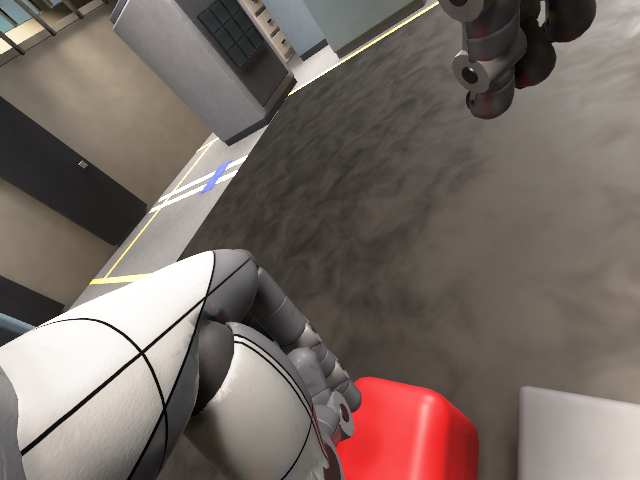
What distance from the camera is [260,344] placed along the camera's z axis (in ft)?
0.284

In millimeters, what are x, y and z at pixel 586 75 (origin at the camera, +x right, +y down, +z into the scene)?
(340, -210, 397)

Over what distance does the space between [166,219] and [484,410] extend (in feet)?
17.646

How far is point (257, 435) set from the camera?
0.255 feet

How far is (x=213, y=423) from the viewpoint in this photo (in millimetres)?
75

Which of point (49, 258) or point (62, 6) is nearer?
point (49, 258)

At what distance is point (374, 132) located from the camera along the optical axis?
649 millimetres

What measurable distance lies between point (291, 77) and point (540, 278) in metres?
5.697

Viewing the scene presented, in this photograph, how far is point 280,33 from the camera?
23.301ft

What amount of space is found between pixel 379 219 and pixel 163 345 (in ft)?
1.390

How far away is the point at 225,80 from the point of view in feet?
14.207

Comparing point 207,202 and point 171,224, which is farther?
point 171,224

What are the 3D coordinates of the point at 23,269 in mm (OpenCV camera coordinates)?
(-4594, 457, 4822)

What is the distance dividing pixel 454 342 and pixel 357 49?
491.7 cm

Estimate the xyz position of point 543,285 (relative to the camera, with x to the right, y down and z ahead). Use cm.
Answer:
(19.9, 4.1, 27.7)

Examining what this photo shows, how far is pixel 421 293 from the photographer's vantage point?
347 mm

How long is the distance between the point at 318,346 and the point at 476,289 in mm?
221

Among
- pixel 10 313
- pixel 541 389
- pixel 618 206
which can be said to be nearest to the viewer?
pixel 541 389

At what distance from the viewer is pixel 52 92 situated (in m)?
5.334

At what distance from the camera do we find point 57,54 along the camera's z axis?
17.867ft

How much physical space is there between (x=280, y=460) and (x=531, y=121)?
1.580 ft

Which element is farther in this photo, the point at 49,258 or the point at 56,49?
the point at 56,49

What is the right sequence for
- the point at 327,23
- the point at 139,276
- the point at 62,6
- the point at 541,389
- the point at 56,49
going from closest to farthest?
1. the point at 541,389
2. the point at 139,276
3. the point at 327,23
4. the point at 56,49
5. the point at 62,6
